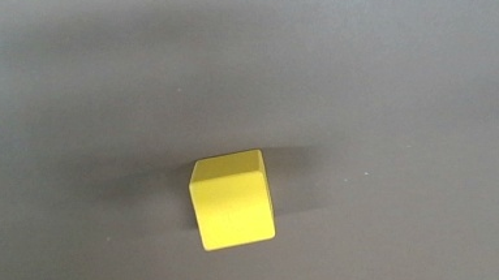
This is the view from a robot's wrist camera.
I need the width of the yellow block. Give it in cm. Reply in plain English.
roughly 5.2 centimeters
